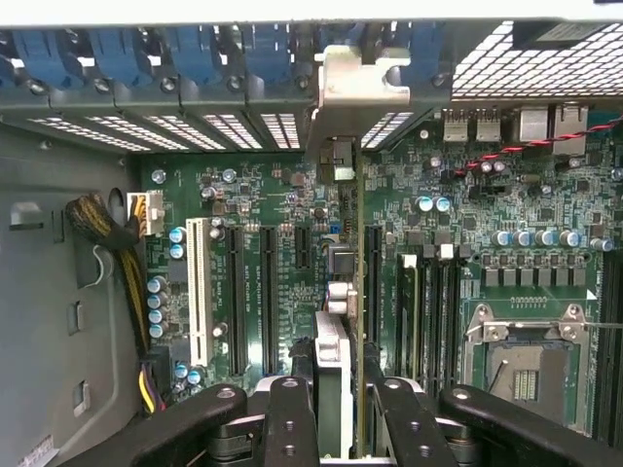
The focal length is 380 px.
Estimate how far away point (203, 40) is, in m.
0.101
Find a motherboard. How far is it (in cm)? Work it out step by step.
Pixel: (483, 255)
Opposite edges: (146, 248), (602, 282)
Apparent size = √((602 − 146)² + (282 − 248)²) = 457 px
Real size ≈ 27.7 cm
Depth = focal length × real size ÷ apparent size = 380 × 27.7 ÷ 457 = 23.0 cm
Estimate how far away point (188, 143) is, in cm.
18.9
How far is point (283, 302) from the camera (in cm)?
23.2
